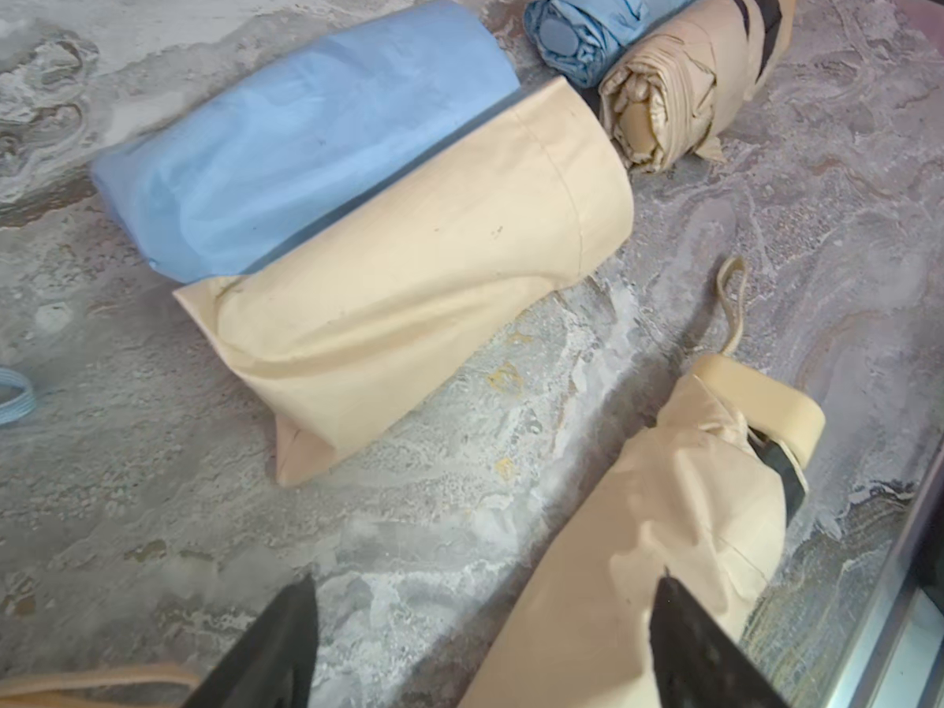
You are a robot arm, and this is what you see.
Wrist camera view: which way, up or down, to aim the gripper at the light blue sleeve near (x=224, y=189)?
up
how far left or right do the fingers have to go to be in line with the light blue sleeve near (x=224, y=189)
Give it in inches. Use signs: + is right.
-3.2
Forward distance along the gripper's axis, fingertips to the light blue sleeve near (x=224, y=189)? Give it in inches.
4.1
